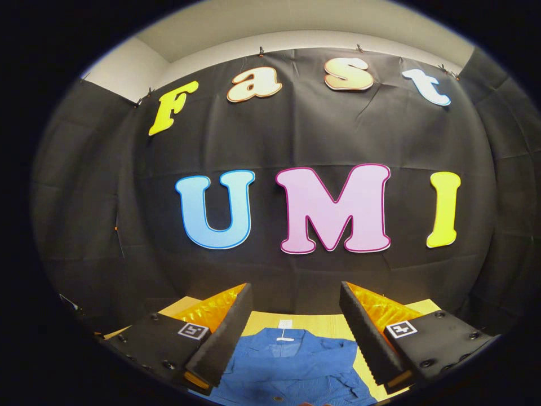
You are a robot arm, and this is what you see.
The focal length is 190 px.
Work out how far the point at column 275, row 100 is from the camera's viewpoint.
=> Approximately 0.560 m.
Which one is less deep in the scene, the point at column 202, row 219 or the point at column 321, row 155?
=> The point at column 321, row 155.
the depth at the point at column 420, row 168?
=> Approximately 0.425 m.
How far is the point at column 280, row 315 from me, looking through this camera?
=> Approximately 0.595 m.
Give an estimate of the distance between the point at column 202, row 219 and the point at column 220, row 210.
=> Approximately 0.090 m.
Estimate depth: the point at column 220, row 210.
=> Approximately 0.629 m.
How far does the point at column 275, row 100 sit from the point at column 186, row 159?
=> Approximately 0.430 m.
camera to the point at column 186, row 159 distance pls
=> Approximately 0.660 m.
